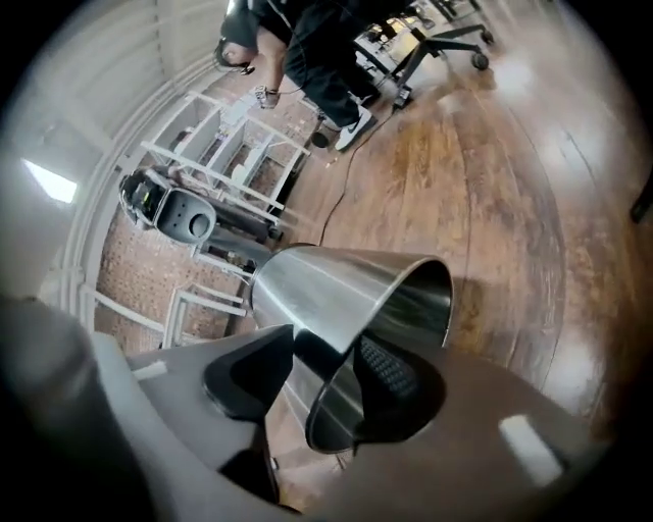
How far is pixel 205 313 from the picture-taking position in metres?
1.59

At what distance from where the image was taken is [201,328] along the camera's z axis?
1.56m

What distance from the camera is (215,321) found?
166.1cm

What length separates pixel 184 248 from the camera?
1.44 m

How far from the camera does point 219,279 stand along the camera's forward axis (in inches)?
66.36

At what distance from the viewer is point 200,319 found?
1.56 m

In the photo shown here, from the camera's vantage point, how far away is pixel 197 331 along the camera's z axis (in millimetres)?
1532
